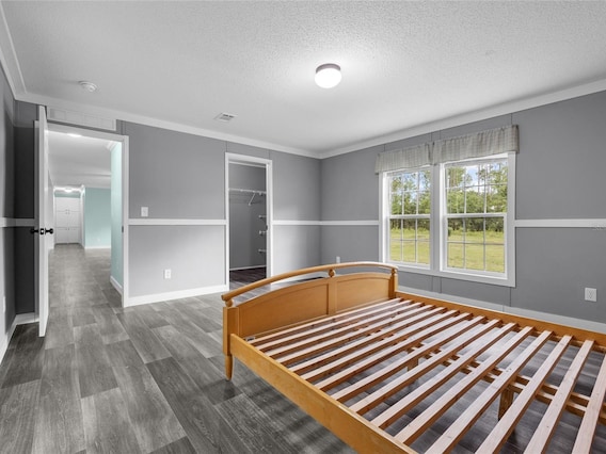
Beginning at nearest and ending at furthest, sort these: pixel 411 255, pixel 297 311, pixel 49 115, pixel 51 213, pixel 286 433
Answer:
1. pixel 286 433
2. pixel 297 311
3. pixel 49 115
4. pixel 411 255
5. pixel 51 213

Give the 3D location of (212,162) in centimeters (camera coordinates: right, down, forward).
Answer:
(-130, -92, 420)

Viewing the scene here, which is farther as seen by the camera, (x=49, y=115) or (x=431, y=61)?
(x=49, y=115)

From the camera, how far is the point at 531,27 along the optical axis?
208 centimetres

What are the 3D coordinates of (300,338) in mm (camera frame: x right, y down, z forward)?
(-20, 695, 1856)

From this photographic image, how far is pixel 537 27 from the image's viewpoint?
6.83 ft

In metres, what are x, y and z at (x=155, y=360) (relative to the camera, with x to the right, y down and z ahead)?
(-1.08, 0.98, 2.12)

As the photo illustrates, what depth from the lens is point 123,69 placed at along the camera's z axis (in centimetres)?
250

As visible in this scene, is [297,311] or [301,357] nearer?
[301,357]

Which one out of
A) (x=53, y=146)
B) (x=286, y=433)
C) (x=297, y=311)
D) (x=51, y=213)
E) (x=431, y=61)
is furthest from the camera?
(x=51, y=213)

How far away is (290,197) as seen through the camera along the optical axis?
525 centimetres

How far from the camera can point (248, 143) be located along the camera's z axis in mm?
4605

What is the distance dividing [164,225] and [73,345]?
1.74m

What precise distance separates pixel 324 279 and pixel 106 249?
34.2ft

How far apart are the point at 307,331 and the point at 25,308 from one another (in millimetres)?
2940

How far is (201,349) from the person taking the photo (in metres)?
2.33

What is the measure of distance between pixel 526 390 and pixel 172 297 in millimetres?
3637

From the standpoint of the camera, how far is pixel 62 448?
50.1 inches

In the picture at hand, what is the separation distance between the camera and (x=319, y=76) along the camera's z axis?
8.23ft

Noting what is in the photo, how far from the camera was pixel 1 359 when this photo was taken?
2.03 meters

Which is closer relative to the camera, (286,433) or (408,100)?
(286,433)

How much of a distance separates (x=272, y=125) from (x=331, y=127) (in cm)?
81

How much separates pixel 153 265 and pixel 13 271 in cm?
130
